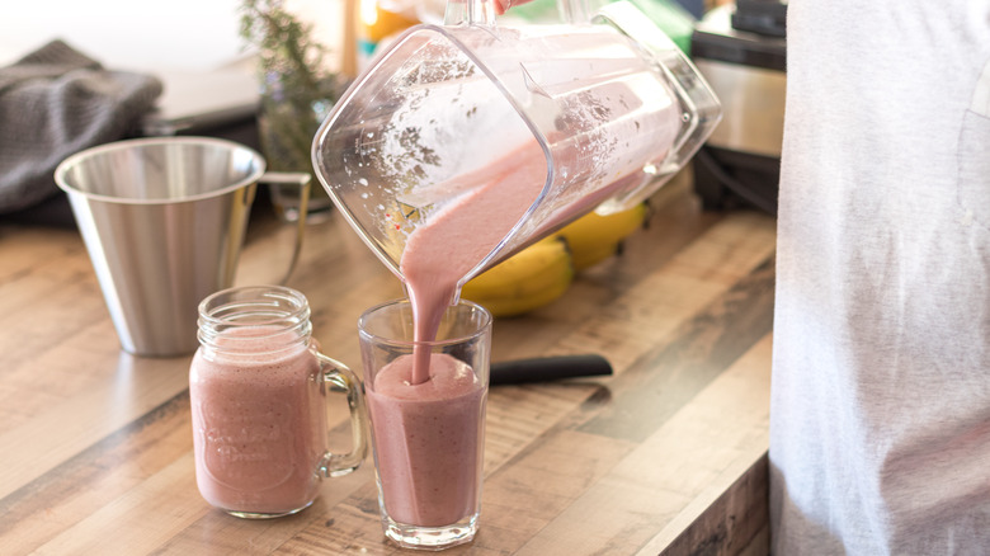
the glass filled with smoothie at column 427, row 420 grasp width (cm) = 6.6
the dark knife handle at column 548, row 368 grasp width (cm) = 1.7
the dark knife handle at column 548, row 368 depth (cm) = 123.5
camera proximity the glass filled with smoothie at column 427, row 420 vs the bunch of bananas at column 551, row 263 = glass filled with smoothie
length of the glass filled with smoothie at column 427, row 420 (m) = 0.145
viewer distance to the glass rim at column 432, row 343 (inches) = 38.8
